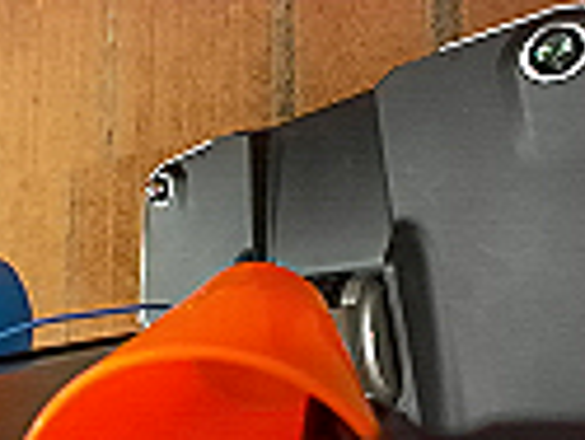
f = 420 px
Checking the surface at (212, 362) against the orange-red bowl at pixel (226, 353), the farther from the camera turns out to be the surface at (212, 362).
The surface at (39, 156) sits 140.0 cm from the camera.
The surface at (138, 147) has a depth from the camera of 114.8 cm.
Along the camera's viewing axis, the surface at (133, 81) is 118.0 cm out.
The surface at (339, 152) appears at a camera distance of 56.2 cm.
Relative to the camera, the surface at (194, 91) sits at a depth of 105.8 cm.
